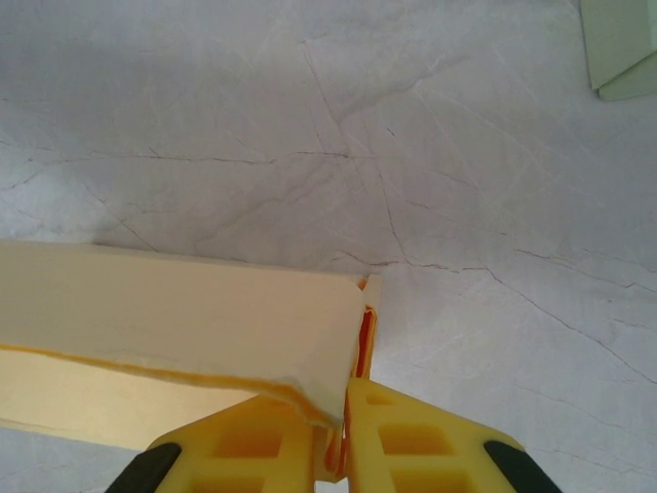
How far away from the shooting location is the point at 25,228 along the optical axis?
220mm

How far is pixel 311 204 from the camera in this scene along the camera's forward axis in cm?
19.5

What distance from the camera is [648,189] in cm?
17.1

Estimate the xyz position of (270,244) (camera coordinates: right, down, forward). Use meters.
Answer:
(-0.026, -0.001, 0.199)

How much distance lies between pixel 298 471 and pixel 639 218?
0.610 feet

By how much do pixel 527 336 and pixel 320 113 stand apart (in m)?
0.140

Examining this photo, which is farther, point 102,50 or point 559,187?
point 102,50

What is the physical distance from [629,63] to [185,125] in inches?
7.45

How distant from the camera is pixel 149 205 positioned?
20.8 cm

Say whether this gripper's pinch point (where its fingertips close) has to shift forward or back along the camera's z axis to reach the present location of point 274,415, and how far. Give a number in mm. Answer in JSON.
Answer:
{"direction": "back", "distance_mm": 20}

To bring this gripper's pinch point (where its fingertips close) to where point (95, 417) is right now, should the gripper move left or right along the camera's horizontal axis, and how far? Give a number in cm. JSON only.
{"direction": "left", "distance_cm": 5.7}

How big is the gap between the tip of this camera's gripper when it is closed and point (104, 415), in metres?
0.055

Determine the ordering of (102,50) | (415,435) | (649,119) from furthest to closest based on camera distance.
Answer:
1. (102,50)
2. (649,119)
3. (415,435)

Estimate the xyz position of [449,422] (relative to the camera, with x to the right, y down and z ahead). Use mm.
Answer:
(22, 30, 69)

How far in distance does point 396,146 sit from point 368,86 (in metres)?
0.031

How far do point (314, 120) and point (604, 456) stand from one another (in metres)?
0.202

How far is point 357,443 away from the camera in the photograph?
0.064 metres

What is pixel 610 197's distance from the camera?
0.173 metres

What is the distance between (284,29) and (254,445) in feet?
0.607

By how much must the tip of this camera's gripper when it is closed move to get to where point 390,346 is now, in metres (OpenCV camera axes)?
(0.030, 0.012, 0.099)

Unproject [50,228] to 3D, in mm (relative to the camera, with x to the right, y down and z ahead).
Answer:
(-149, -11, 218)

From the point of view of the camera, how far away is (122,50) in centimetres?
20.6

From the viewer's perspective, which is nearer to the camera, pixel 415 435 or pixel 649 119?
pixel 415 435

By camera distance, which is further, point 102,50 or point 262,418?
point 102,50

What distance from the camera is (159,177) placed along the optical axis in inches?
8.12

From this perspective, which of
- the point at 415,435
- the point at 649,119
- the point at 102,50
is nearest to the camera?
the point at 415,435

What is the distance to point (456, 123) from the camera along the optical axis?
0.182 meters
